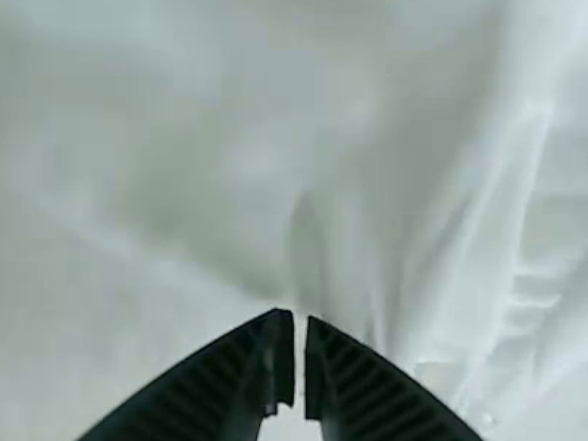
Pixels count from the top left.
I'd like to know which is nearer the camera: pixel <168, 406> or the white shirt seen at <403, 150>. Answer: pixel <168, 406>
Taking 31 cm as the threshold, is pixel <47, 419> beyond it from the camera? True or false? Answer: false
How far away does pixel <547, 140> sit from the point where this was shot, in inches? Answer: around 5.4 in
